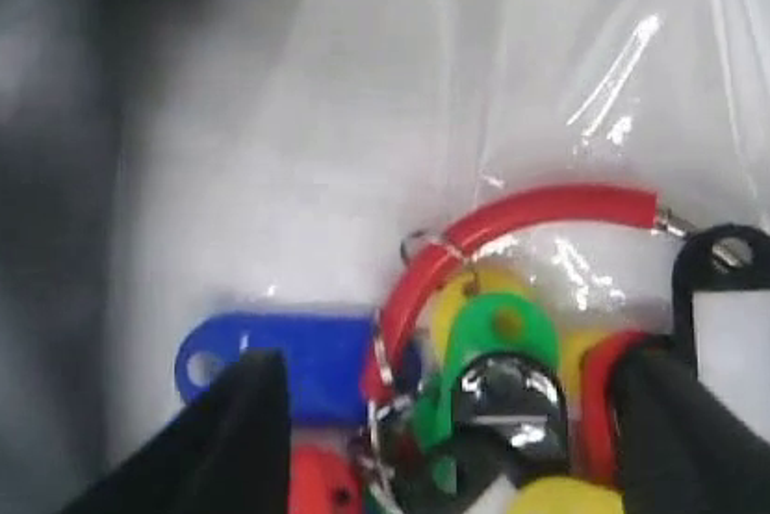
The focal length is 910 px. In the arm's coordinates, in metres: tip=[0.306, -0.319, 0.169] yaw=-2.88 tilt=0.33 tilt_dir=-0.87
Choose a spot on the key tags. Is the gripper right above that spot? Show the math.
Key tags: pixel (503, 364)
Spot straight below the gripper: (489, 331)
Error right in the image ≈ 0.003 m
Error up in the image ≈ -0.006 m
Image right, in the arm's axes = (cos(yaw), sin(yaw)) = (cos(-2.88), sin(-2.88)) = (-0.966, -0.259)
Image up, in the arm's axes = (-sin(yaw), cos(yaw)) = (0.259, -0.966)
Move = error right * image right + error up * image up = 0.003 * (-0.966, -0.259) + (-0.006) * (0.259, -0.966) = (-0.004, 0.005) m
Target = tip + move = (0.306, -0.319) + (-0.004, 0.005) = (0.302, -0.314) m
Length of the move = sqrt((-0.004)^2 + 0.005^2) = 0.006 m
Lined up (within 0.02 m)? 0.006 < 0.02, so yes
